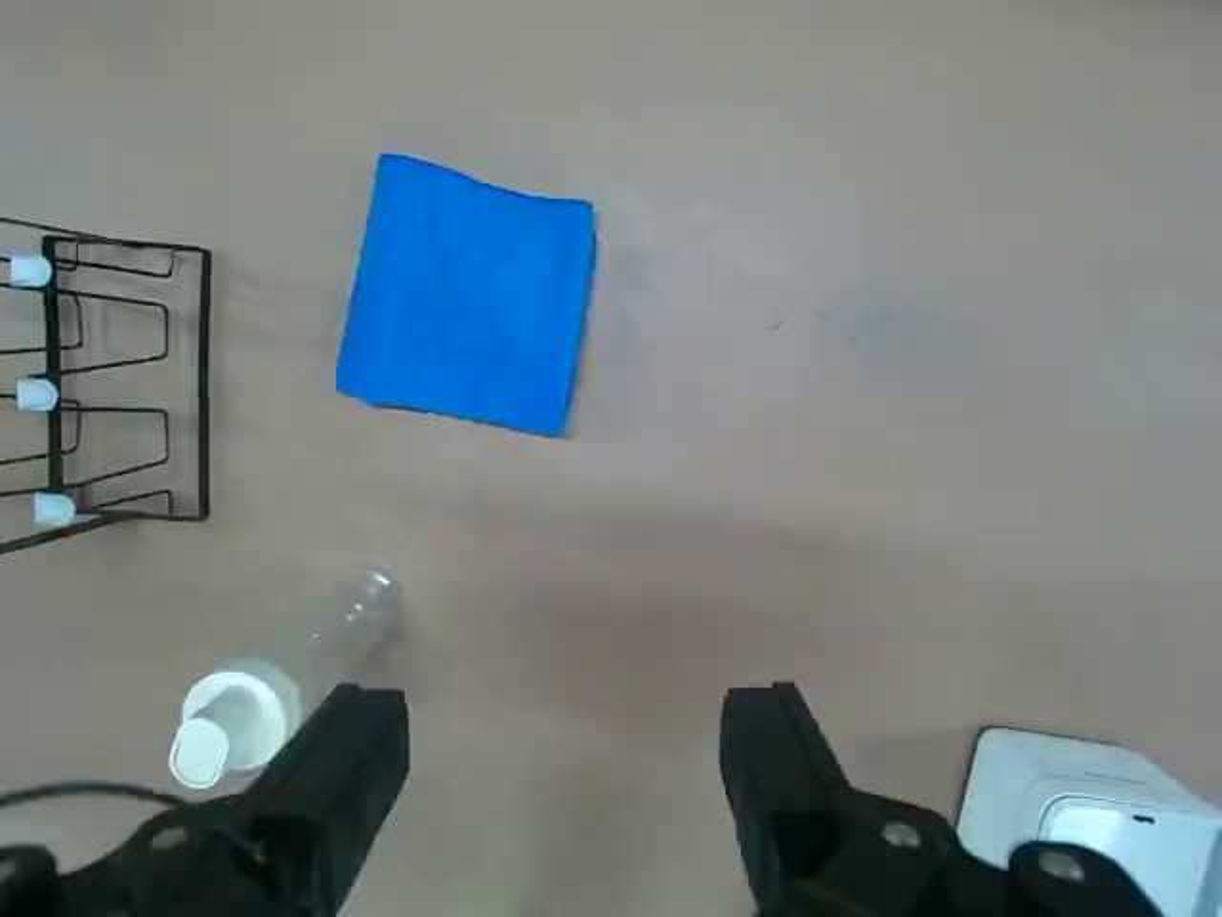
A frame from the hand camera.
Query: To pick up the blue cloth located at (468, 304), how wide is it across? (in metres)
Result: 0.177 metres
